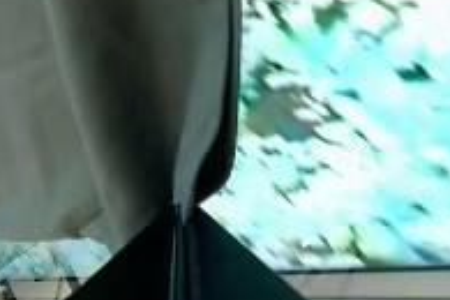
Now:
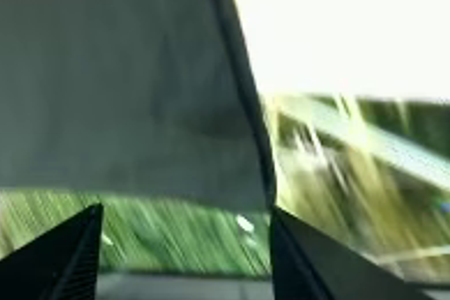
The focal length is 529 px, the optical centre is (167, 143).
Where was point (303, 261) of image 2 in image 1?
on the gripper
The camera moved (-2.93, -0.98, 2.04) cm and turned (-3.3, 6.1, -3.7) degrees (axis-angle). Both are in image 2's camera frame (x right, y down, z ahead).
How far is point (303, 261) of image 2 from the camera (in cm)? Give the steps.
Match in image 1: it moves with the camera, so can't triangulate
Depth ~ 15.7 cm
